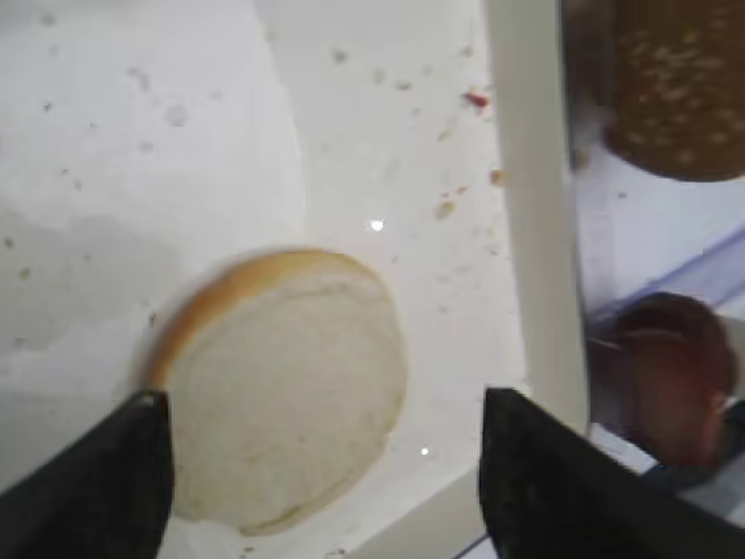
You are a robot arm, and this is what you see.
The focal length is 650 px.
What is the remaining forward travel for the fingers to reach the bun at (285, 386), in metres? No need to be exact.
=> 0.09
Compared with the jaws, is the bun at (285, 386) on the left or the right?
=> left
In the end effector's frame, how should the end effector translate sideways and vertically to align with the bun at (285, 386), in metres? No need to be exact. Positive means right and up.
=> (-0.01, -0.04)
